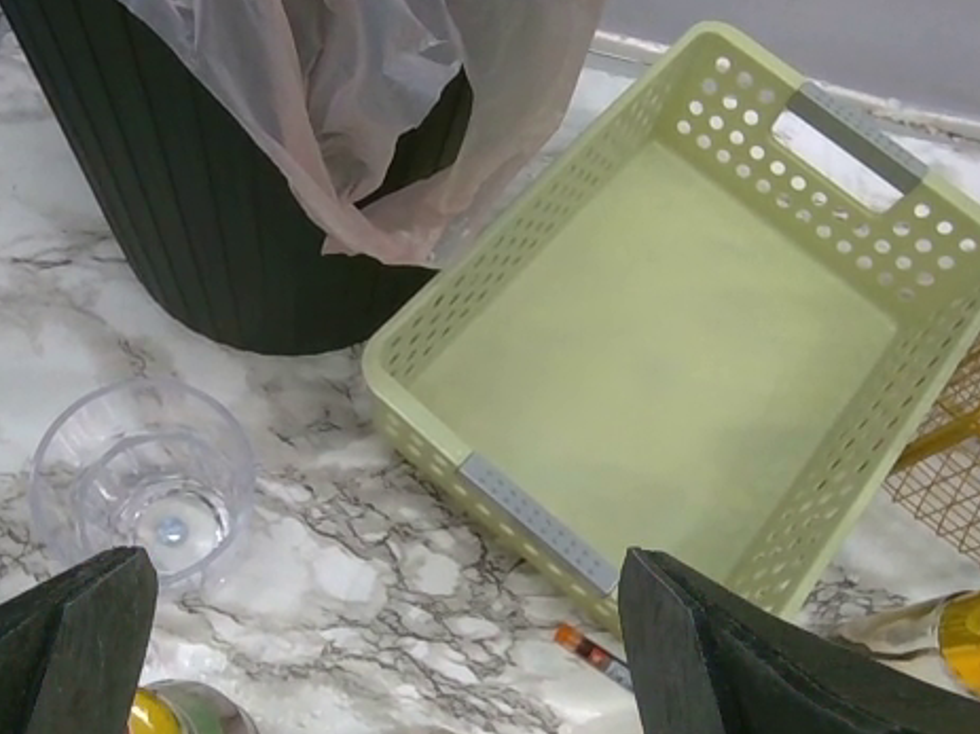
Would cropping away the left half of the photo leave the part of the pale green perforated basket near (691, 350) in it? yes
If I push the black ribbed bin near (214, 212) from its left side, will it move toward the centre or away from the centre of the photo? toward the centre
